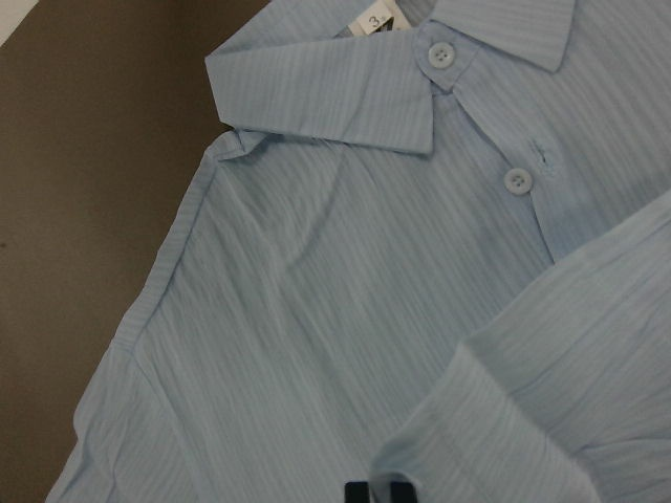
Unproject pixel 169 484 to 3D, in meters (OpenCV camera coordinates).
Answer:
(-0.103, 0.145, 0.298)

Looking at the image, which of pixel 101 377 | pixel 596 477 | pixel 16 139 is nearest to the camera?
pixel 596 477

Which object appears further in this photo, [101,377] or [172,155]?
[101,377]

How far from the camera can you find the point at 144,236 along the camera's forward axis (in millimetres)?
299

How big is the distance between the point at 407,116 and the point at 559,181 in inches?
3.03

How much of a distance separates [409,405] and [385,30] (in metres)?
0.188

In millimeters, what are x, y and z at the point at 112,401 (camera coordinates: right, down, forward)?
(-144, 98, 311)

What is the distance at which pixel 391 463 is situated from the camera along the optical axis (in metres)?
0.179

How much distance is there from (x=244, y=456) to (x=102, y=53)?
0.263 m

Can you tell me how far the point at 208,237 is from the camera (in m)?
0.283

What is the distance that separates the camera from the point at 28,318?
1.101ft

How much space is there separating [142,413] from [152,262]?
9.5cm

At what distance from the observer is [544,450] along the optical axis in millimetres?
188

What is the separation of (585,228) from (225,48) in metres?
0.211

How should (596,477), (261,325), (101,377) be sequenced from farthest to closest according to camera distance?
(101,377), (261,325), (596,477)

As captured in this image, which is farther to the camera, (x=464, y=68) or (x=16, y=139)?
(x=16, y=139)

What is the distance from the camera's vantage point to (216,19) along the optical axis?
0.911 ft

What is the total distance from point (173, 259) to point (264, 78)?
11.9 cm

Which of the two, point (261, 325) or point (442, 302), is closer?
point (442, 302)

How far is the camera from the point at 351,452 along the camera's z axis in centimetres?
25.5

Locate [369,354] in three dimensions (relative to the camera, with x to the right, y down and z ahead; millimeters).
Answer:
(17, 54, 250)

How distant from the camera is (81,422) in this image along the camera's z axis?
0.320 meters

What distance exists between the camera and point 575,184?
0.215 m
